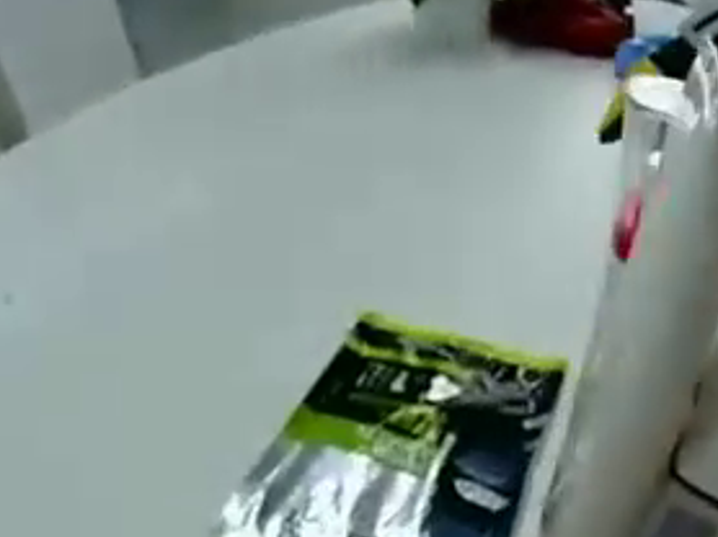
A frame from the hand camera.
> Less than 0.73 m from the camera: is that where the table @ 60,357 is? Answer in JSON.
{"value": true}
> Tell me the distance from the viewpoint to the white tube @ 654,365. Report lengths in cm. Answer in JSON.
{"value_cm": 10.4}
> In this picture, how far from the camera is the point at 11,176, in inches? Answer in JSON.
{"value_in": 27.7}
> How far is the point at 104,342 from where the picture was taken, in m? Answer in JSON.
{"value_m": 0.332}
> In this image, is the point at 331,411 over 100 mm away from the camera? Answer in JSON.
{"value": true}
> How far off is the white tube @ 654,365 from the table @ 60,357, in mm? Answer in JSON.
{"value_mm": 345}
